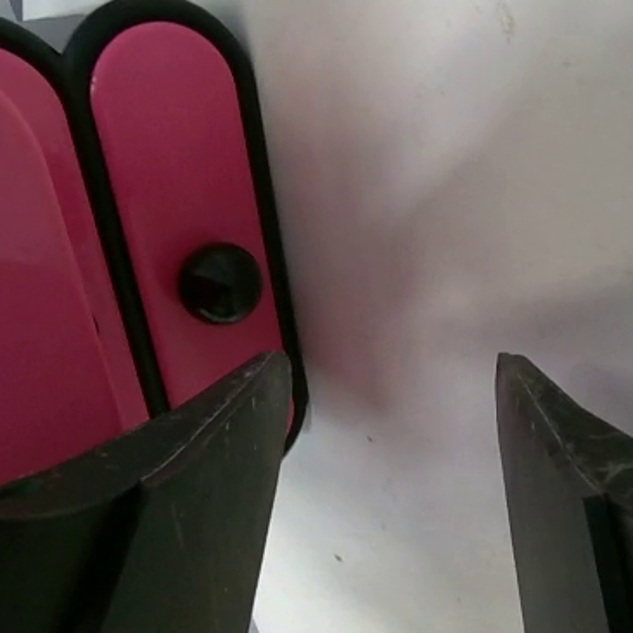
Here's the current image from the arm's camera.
(1) need to line the fingers up with the black round knob, which way, left or right?
Solution: Left.
(2) What is the projected distance from the fingertips to the black round knob along the approach direction?
Solution: 8.1 cm.
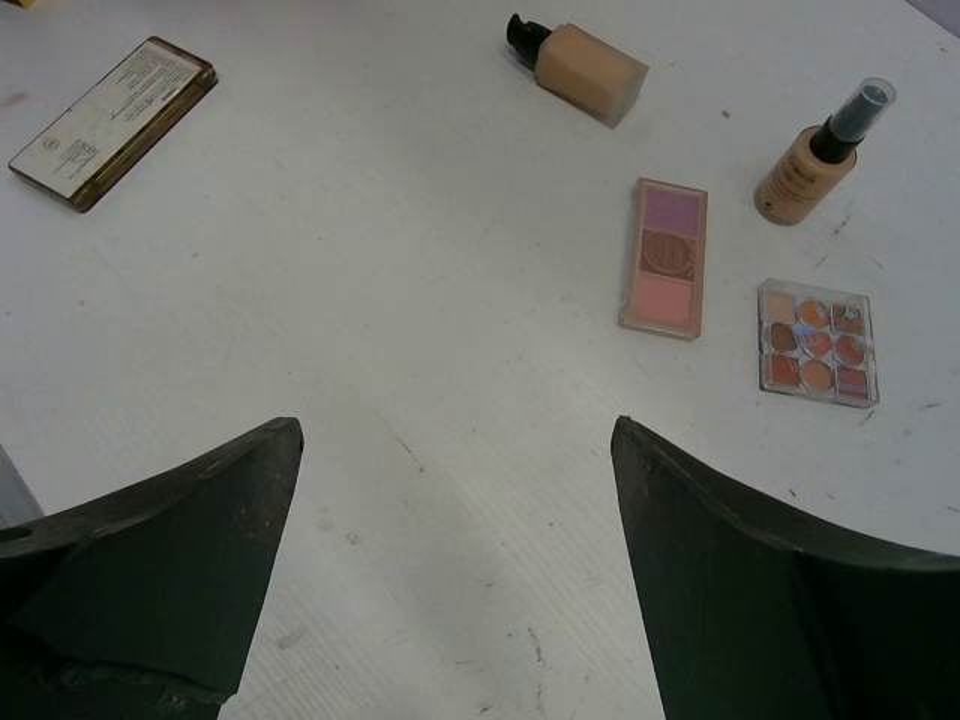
(3) need to line the fingers up with the tan bottle located at column 818, row 161, which way, left or right?
Solution: Right.
(4) What is the projected distance from the fingertips to the tan bottle located at column 818, row 161 along the approach direction?
Solution: 22.6 cm.
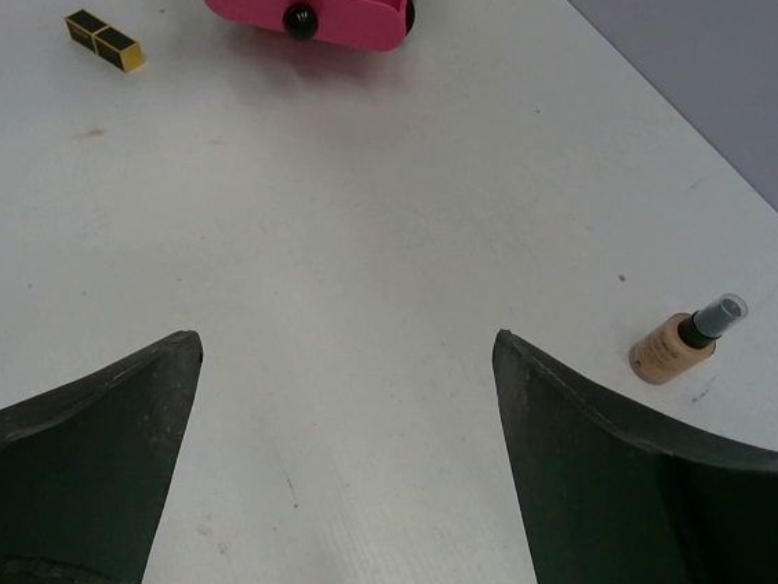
(5) need to line the fingers up with the bottle, which way, left or right?
Solution: Right.
(6) What is the projected distance from the fingertips to the bottle along the approach direction?
Solution: 12.9 cm.
